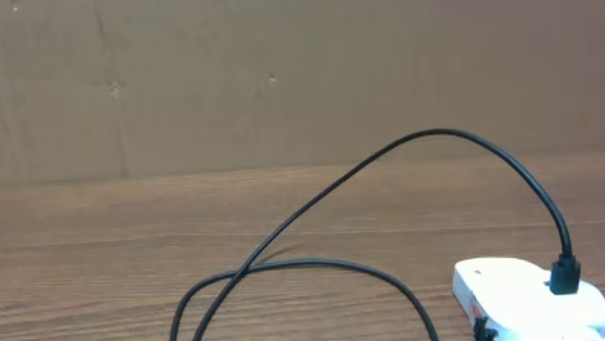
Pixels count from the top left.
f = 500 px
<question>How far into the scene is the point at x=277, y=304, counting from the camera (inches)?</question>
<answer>15.6 inches.</answer>
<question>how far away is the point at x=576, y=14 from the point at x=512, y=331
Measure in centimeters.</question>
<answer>43.2 centimeters.</answer>
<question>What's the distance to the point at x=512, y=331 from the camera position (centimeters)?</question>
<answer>30.4 centimeters.</answer>
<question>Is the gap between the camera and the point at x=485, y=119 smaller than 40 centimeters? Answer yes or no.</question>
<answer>No.</answer>
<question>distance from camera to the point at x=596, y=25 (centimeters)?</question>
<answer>60.6 centimeters.</answer>
